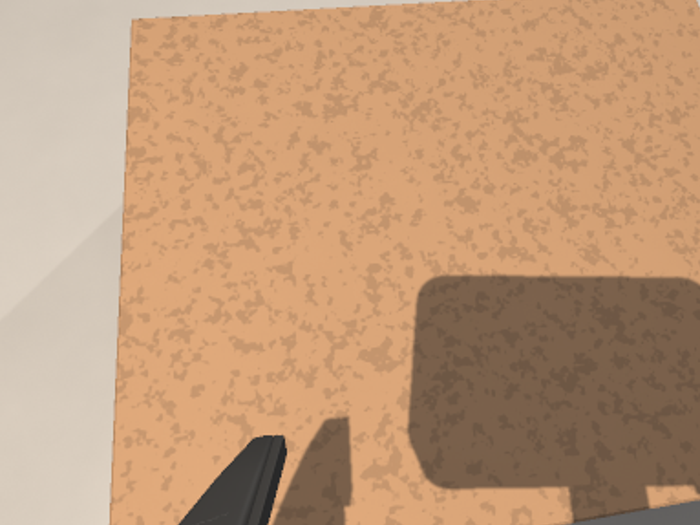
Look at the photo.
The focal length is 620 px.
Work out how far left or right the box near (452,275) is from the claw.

0.7 centimeters to the left

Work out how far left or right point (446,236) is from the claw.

0.9 centimeters to the left

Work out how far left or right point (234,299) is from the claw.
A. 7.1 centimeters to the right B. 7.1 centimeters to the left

B. 7.1 centimeters to the left

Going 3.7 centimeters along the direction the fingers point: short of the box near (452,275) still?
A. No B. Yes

B. Yes

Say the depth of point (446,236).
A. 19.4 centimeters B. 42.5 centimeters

A. 19.4 centimeters

